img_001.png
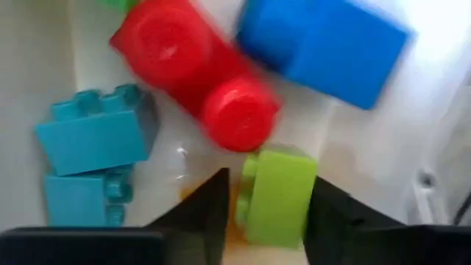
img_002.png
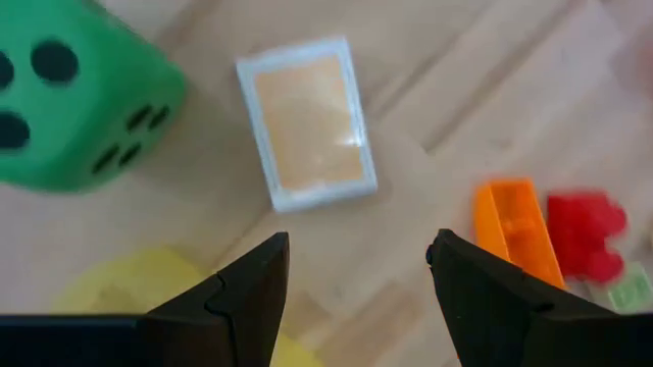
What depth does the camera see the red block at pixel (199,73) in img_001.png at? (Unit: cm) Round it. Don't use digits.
seven centimetres
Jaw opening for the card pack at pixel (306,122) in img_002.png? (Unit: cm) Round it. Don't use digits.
seven centimetres
